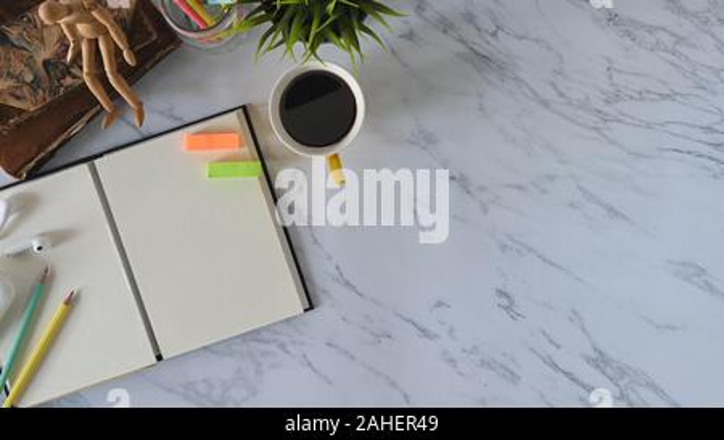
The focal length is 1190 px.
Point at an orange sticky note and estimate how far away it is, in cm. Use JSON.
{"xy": [213, 141], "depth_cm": 110.5}
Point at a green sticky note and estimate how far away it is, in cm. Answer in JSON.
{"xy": [232, 170], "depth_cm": 110.5}
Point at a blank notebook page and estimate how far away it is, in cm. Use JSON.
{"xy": [197, 242], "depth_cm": 111.7}
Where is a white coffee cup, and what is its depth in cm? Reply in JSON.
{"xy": [277, 108], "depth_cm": 108.0}
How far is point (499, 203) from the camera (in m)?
1.126
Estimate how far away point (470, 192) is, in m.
1.126
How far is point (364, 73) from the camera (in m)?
1.122
